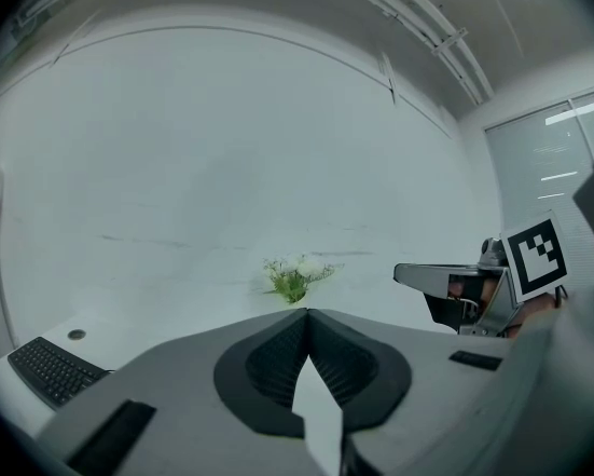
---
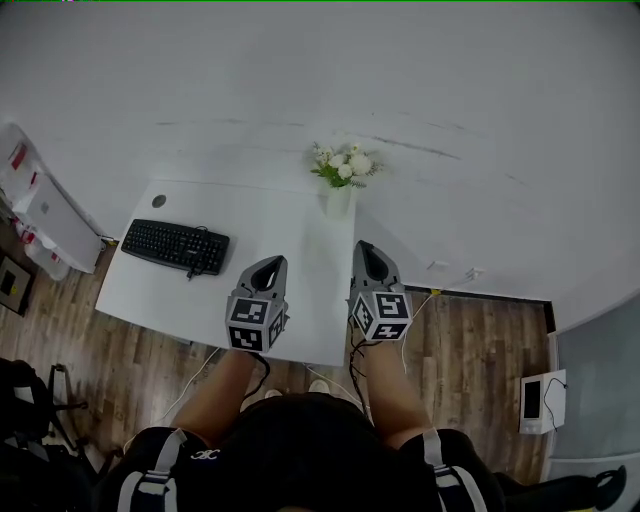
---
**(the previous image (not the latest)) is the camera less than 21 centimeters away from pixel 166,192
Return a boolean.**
False

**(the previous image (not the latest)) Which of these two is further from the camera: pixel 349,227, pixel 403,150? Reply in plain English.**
Between pixel 403,150 and pixel 349,227, the one that lies farther from the camera is pixel 403,150.

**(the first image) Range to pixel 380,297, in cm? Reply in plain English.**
Pixel 380,297 lies at roughly 71.7 centimeters from the camera.

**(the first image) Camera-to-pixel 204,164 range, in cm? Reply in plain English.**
Looking through the camera, pixel 204,164 is about 50.9 centimeters away.

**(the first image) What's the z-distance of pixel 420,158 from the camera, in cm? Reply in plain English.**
Pixel 420,158 appears at a camera distance of 89.1 centimeters.

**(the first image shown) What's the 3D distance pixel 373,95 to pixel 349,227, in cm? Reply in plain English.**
The Euclidean distance from pixel 373,95 to pixel 349,227 measures 93.9 centimeters.

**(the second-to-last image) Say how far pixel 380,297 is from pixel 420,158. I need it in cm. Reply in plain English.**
Measured point to point, pixel 380,297 and pixel 420,158 are 100.3 centimeters apart.

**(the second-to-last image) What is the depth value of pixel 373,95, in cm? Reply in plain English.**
Along the camera's viewing axis, pixel 373,95 is 77.3 centimeters out.

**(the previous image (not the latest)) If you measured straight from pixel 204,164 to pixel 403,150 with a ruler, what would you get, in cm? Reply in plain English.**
Pixel 204,164 and pixel 403,150 sit about 110.5 centimeters from each other.

